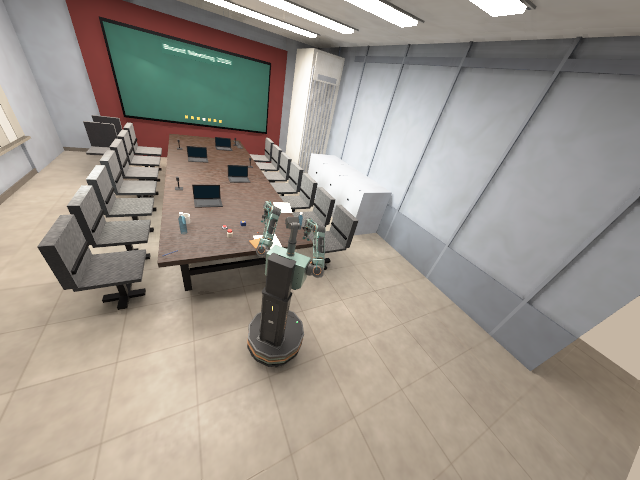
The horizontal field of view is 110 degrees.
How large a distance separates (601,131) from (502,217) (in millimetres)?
1107

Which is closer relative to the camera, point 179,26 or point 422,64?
point 422,64

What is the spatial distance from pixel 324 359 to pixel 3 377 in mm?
2607

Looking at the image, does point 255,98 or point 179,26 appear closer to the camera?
point 179,26

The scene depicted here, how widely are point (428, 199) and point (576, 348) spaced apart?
297.9cm

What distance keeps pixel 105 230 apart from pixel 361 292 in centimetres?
331.6

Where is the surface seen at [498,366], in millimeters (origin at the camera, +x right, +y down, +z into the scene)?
(2174, 1540, 2741)

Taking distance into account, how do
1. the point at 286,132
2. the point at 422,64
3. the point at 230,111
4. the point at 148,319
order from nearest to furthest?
the point at 148,319, the point at 422,64, the point at 230,111, the point at 286,132

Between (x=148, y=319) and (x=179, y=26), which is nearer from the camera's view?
(x=148, y=319)

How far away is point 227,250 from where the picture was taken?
7.807 feet

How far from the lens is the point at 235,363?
7.149ft

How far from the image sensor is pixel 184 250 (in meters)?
2.253

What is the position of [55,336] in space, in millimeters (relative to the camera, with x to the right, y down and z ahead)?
(-2425, 885, 2063)

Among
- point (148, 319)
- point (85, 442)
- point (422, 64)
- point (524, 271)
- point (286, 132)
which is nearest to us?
point (85, 442)

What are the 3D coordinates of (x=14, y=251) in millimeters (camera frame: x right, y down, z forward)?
(-3687, 139, 2716)

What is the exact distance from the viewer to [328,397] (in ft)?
6.881

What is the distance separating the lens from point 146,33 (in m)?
4.601

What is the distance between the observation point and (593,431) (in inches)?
91.55

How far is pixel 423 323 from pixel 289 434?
6.943ft

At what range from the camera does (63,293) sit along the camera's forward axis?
2.410 meters

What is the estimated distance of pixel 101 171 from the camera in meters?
2.802

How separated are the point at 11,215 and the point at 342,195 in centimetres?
508.8

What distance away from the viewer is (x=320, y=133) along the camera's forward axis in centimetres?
593.6
